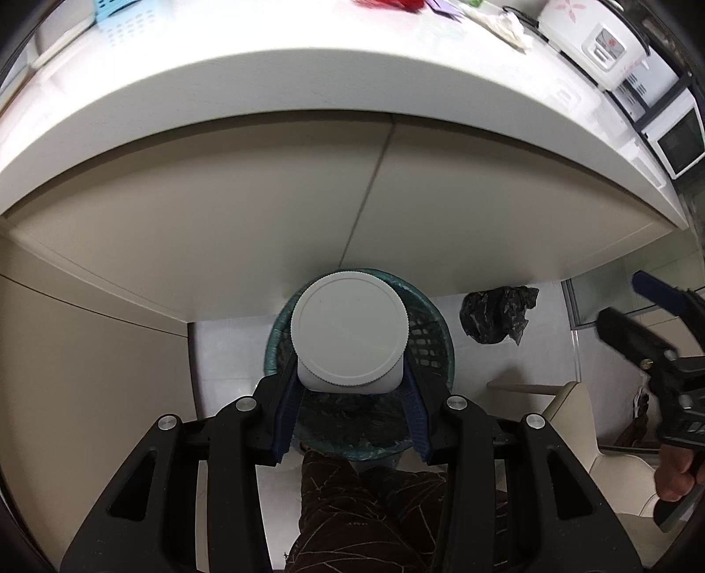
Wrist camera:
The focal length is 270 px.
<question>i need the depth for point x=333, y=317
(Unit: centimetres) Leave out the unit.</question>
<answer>8.8</answer>
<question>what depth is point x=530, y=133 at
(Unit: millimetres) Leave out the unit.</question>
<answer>133</answer>
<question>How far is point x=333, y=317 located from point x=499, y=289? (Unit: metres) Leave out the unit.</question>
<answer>0.971</answer>
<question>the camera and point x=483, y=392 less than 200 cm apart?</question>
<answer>yes</answer>
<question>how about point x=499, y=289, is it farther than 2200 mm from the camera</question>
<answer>no</answer>
